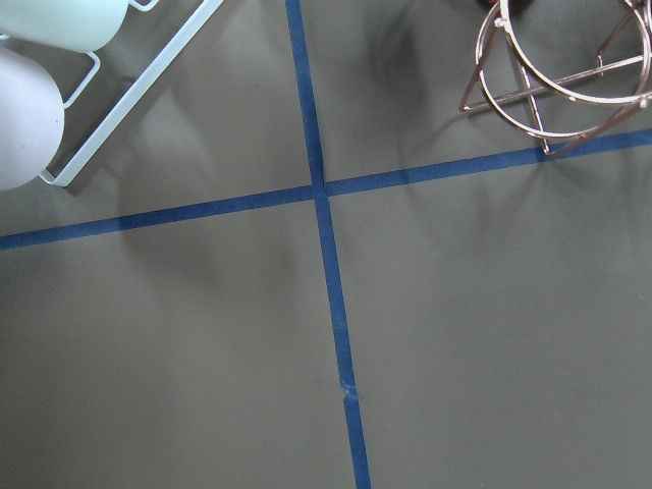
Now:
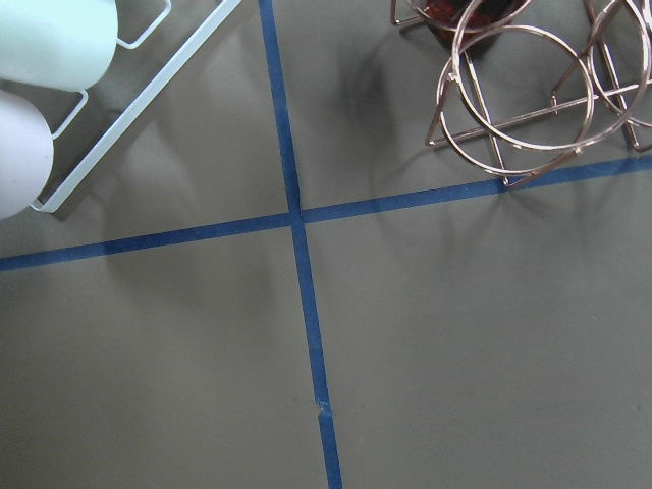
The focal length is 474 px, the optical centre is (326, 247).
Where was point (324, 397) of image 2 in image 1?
[350, 380]
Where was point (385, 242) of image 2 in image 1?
[415, 216]
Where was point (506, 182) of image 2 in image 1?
[547, 150]
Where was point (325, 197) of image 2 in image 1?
[350, 168]
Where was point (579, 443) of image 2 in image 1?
[622, 430]
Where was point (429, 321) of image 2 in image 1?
[462, 300]
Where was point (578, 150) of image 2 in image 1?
[642, 103]
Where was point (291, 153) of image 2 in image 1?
[315, 121]
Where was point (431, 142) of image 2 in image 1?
[466, 107]
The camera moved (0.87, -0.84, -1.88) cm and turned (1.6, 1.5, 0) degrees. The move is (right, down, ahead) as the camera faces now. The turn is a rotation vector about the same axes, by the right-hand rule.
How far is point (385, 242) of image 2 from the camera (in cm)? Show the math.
In image 1: (415, 216)
Lens distortion: small
Corrected for the turn = (415, 216) rotated by (-1.6, -1.5, 0) degrees = (402, 229)
Parallax in x = 402 - 385 = 17 px
Pixels from centre = 402 - 326 = 76 px
Depth = (focal length * move right - pixels from centre * move ahead) / parallax = (474 * 0.87 - 76 * (-1.88)) / 17 = (412.38 - (-142.88)) / 17 = 555.26 / 17 = 32.7 cm
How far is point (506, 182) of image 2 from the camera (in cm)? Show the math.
In image 1: (547, 150)
Lens distortion: small
Corrected for the turn = (547, 150) rotated by (-1.6, -1.5, 0) degrees = (531, 165)
Parallax in x = 531 - 506 = 25 px
Pixels from centre = 531 - 326 = 205 px
Depth = (focal length * move right - pixels from centre * move ahead) / parallax = (474 * 0.87 - 205 * (-1.88)) / 25 = (412.38 - (-385.4)) / 25 = 797.78 / 25 = 31.9 cm
